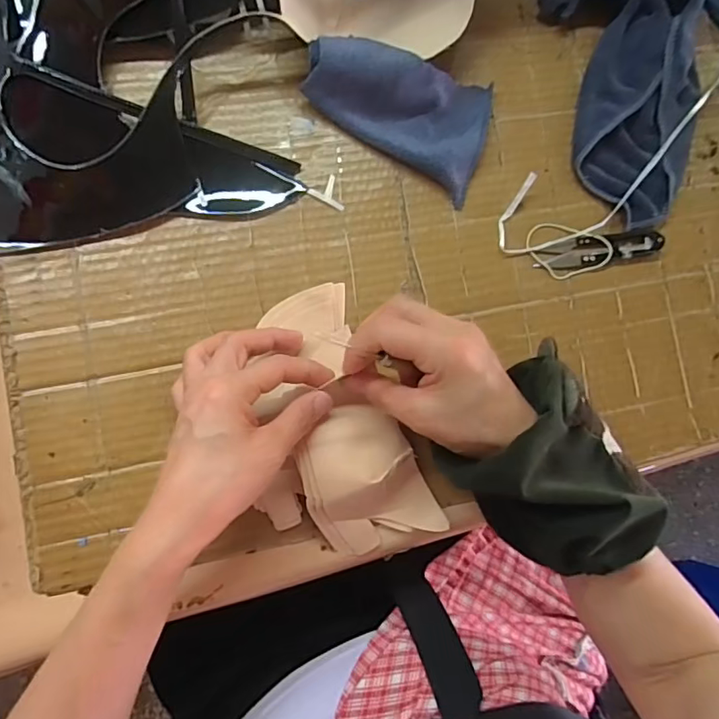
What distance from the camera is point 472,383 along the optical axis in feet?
0.964

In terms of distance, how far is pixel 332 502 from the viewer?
1.123 feet

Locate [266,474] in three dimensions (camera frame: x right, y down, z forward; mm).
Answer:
(-52, 65, 297)

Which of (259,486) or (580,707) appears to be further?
(580,707)

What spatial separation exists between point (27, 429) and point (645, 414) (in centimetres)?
44.7

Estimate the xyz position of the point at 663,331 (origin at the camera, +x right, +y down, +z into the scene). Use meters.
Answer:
(0.244, -0.022, 0.422)

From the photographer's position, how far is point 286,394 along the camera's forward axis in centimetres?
35.7

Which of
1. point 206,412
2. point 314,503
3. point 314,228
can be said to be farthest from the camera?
point 314,228

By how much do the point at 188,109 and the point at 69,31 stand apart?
132mm

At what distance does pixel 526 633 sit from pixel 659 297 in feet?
0.986

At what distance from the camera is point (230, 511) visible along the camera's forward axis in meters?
0.283

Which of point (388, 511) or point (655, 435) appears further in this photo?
point (655, 435)

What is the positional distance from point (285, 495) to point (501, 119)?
0.332m

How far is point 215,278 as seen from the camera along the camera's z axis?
37.7 cm

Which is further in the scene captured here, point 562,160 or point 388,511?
point 562,160

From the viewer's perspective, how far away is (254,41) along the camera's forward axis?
399 mm

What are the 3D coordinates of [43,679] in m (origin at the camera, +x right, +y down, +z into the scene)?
(-0.165, 0.167, 0.275)

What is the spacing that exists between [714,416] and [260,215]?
385 mm

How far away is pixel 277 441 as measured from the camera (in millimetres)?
302

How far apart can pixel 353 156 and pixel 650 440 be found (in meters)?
0.316

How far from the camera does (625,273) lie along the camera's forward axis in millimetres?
418

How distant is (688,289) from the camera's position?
427 millimetres

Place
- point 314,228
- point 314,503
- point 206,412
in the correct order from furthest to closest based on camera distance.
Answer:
1. point 314,228
2. point 314,503
3. point 206,412
